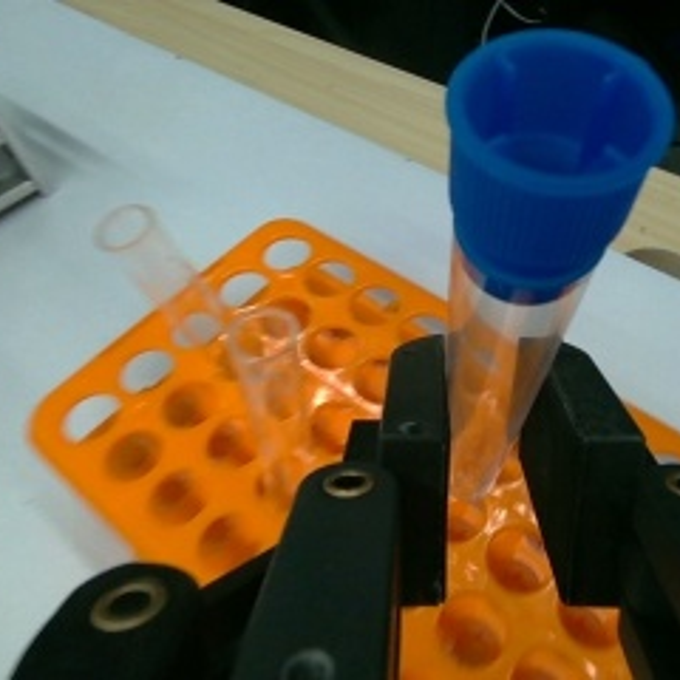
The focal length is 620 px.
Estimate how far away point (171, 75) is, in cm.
40.5
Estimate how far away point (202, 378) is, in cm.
20.5
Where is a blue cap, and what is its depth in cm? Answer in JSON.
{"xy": [556, 100], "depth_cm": 5.1}
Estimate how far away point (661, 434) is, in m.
0.186
